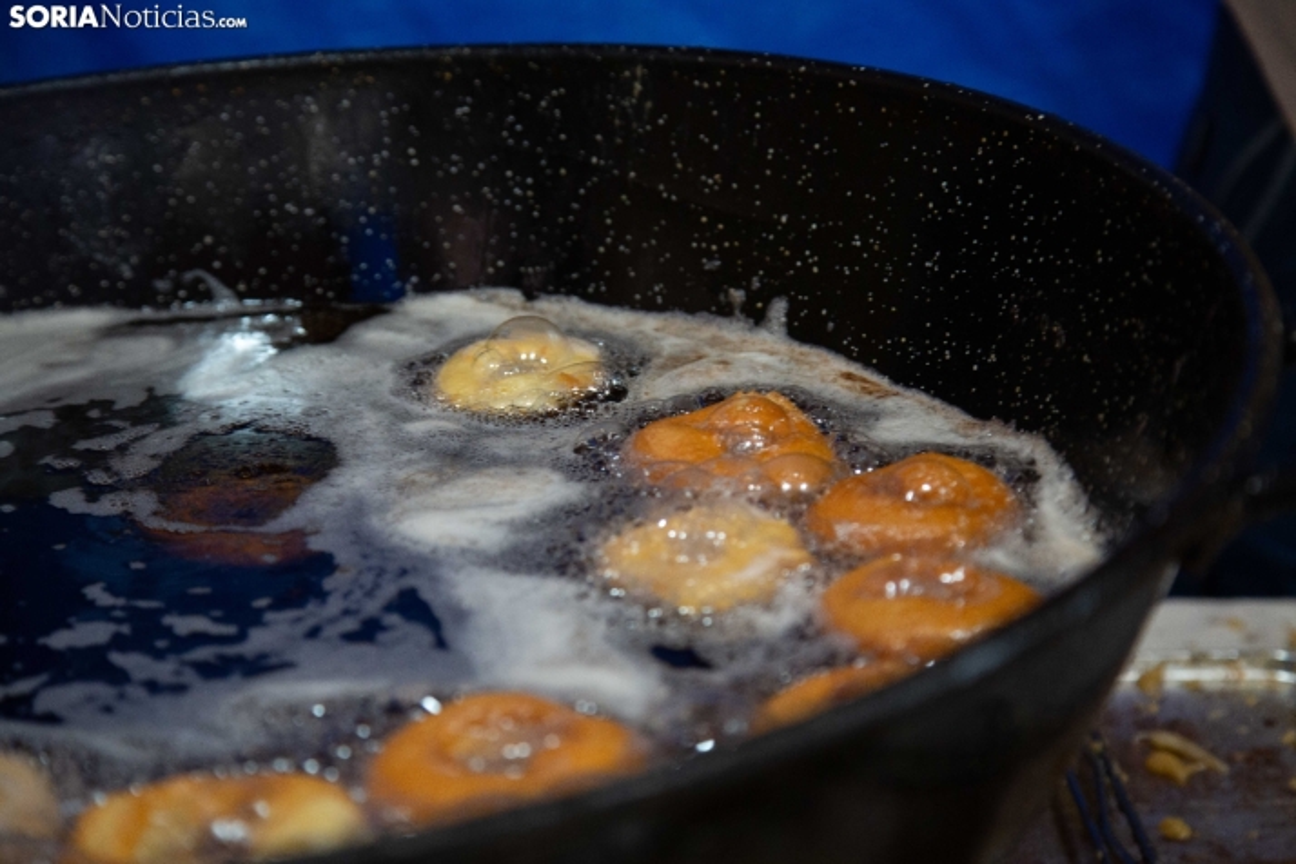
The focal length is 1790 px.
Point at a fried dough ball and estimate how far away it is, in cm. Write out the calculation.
Pixel: (496, 757)
Edges: (369, 779), (634, 736)
Apparent span = √((634 − 369)² + (779 − 736)²) = 268 px
Physical span ≈ 7.2 cm
Distance = focal length × physical span / apparent span = 1790 × 7.2 / 268 = 48.1 cm
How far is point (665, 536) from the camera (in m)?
0.581
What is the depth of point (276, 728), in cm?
51.7
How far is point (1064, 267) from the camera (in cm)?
62.3
